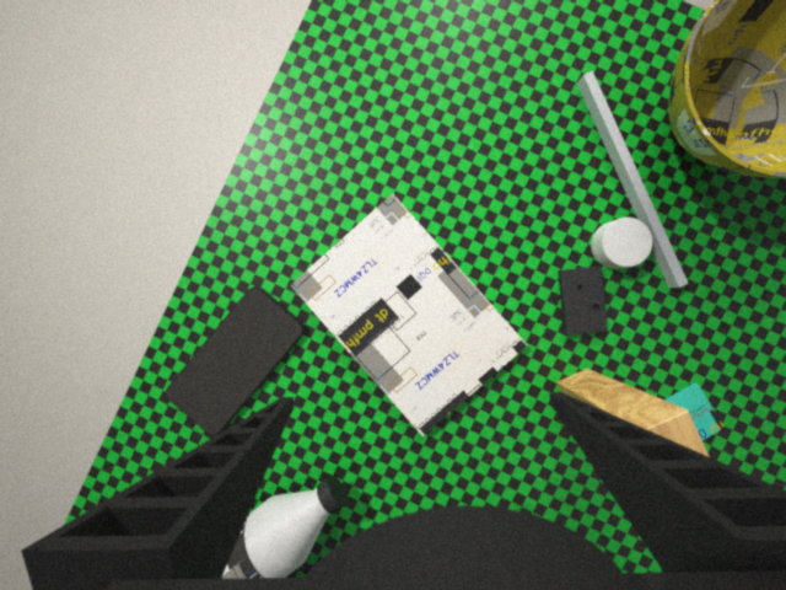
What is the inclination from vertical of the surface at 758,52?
37°
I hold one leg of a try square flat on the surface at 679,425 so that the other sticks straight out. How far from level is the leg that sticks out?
90°
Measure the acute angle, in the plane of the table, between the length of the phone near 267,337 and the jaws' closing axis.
49°
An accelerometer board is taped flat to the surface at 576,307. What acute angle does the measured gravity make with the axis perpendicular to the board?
0°
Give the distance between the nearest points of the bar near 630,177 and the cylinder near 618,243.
0.8 cm
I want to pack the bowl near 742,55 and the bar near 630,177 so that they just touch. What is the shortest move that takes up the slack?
3.6 cm
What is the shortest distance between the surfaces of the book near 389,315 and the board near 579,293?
4.2 cm
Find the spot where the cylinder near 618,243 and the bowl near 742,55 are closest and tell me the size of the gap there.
6.6 cm
